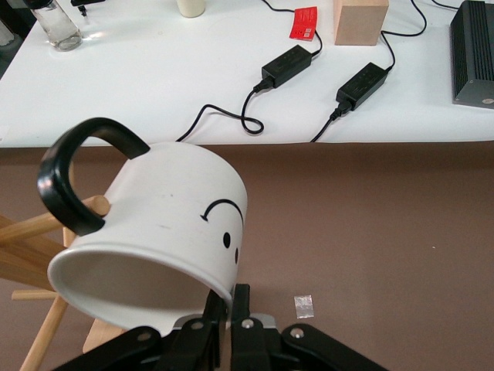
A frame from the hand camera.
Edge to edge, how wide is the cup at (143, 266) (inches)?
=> 3
